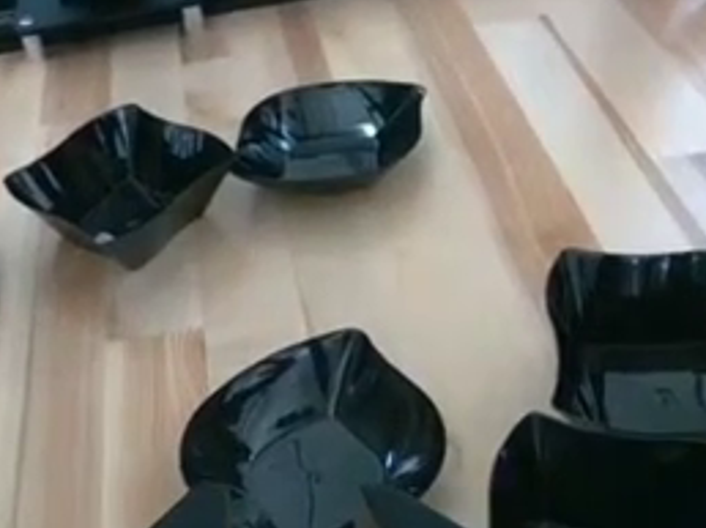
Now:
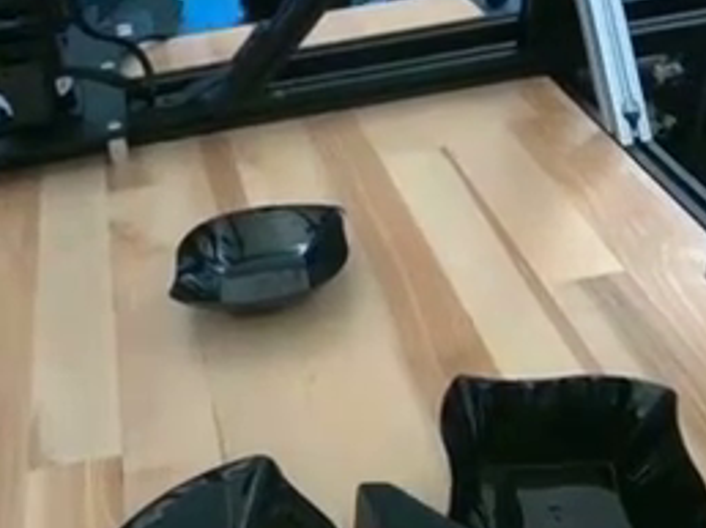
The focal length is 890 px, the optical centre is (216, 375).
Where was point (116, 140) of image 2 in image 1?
[190, 8]
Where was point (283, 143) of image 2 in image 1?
[368, 11]
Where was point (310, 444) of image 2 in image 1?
[403, 318]
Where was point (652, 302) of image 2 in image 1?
out of view
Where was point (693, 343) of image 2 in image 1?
out of view
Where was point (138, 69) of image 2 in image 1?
out of view
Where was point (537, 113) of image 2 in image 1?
out of view
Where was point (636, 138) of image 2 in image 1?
out of view
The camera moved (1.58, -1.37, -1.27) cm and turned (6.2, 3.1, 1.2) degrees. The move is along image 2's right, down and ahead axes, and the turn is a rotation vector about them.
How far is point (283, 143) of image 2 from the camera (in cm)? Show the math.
Same point in image 1: (368, 11)
Lens distortion: small
With the camera's turn undone = (368, 11) rotated by (-6.2, -3.1, -1.2) degrees = (308, 119)
Parallax in x = 308 - 283 = 25 px
Pixels from centre = 308 - 216 = 92 px
Depth = (focal length * move right - pixels from centre * move ahead) / parallax = (890 * 1.58 - 92 * (-1.27)) / 25 = (1406.2 - (-116.84)) / 25 = 1523.04 / 25 = 60.9 cm
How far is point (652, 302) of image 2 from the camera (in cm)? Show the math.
Same point in image 1: out of view, so can't triangulate
Depth ~ 43.4 cm
